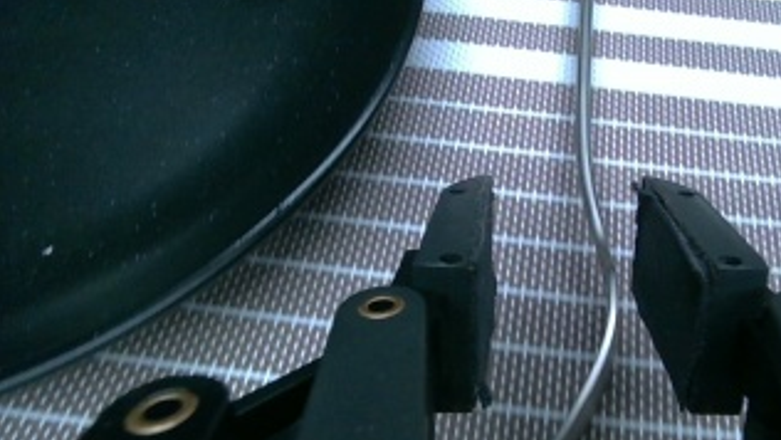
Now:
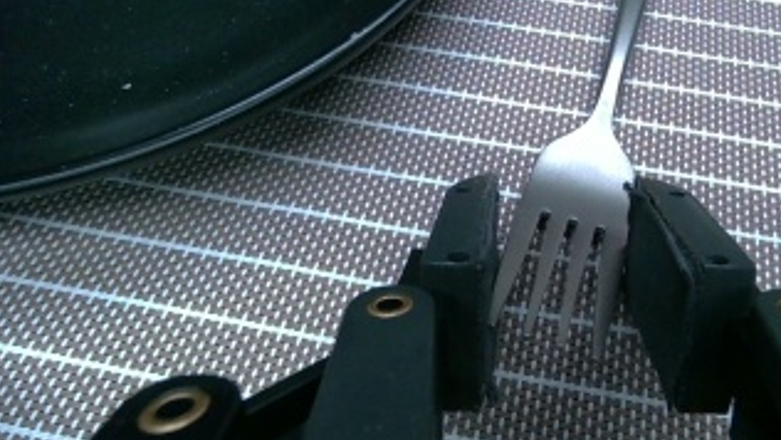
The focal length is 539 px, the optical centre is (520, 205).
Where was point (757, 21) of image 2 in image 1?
[702, 122]
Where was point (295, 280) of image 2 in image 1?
out of view
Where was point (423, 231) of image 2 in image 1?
hidden
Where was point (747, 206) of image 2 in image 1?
hidden
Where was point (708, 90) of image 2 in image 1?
hidden
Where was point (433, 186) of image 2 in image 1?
hidden
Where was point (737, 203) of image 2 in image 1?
hidden
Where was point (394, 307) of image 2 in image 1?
on the gripper
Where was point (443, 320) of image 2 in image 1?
on the gripper
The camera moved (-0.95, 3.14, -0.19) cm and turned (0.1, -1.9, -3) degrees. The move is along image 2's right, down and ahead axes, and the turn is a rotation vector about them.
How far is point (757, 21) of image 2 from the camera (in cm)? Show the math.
In image 1: (702, 122)
Lens distortion: small
Corrected for the turn = (702, 122) rotated by (-0.1, 1.9, 3) degrees = (726, 132)
Parallax in y = 132 - 21 = 111 px
Pixels from centre = 132 - 205 = -73 px
Depth = (focal length · move down - pixels from centre · move ahead) / parallax = (539 · 3.14 - (-73) · (-0.19)) / 111 = (1692.46 - 13.87) / 111 = 1678.59 / 111 = 15.1 cm
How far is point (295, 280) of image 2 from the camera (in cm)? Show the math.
In image 1: out of view, so can't triangulate
Estimated depth ≈ 10.9 cm
